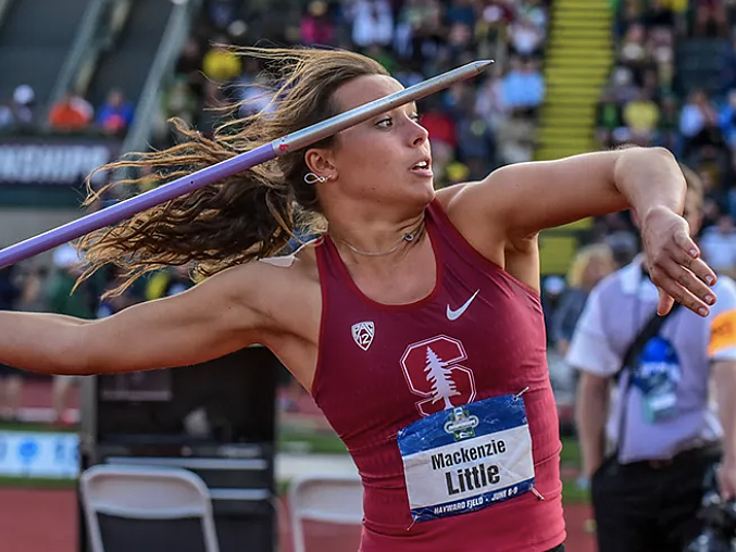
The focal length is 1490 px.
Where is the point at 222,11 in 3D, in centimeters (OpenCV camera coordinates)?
(-247, -449, 2531)

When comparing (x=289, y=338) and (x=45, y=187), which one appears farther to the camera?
(x=45, y=187)

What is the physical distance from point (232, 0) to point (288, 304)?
22.6 m

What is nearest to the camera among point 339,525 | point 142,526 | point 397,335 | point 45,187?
point 397,335

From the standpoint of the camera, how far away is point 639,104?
72.0 feet

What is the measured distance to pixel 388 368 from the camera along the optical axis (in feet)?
10.9

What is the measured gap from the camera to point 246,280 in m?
3.55

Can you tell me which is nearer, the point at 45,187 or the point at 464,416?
the point at 464,416

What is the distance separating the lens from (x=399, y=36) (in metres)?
24.1

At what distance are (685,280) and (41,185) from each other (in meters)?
20.6

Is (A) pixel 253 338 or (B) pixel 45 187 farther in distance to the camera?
(B) pixel 45 187

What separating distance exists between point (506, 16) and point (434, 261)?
21474 millimetres

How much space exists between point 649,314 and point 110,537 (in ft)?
9.31

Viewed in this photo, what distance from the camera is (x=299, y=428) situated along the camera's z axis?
53.3 ft

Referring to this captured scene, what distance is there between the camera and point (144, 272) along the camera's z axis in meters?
4.02

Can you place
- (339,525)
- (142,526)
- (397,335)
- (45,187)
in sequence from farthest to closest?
(45,187), (339,525), (142,526), (397,335)

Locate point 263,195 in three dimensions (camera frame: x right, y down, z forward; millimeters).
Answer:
(-270, -210, 3862)

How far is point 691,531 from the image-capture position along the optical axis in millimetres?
5566

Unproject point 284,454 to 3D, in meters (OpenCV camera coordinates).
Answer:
(-0.81, 1.72, 14.33)

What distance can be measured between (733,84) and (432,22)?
4.96 m

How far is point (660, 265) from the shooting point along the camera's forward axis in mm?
2869

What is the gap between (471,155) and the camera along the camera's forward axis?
2192cm

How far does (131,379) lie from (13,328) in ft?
11.8
